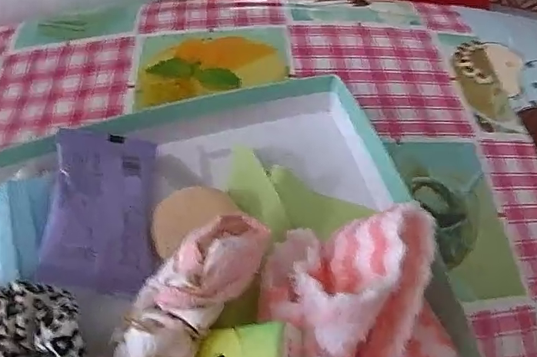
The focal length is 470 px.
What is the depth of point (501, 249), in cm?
25.1
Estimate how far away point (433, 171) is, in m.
0.283
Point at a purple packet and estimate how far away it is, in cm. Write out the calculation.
Location: (95, 241)
Endpoints: (51, 205), (149, 220)
Apparent span = sqrt((149 - 51)^2 + (220 - 205)^2) = 99 px
Actual span: about 5.4 cm
Distance = focal length * actual span / apparent span = 470 * 5.4 / 99 = 25.6 cm
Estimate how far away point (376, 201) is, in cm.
26.7
